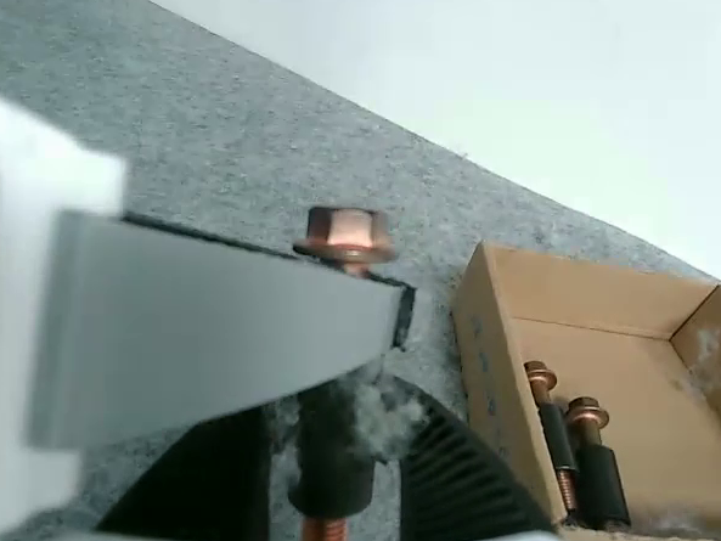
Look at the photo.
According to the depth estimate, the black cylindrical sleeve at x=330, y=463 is 11.1 centimeters from the camera.
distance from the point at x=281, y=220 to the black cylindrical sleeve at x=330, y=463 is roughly 25.9 centimeters
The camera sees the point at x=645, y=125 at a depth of 40.7 centimeters.
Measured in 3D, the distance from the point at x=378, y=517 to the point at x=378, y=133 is 36.0 centimeters.
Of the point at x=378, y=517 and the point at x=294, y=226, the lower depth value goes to the point at x=378, y=517.
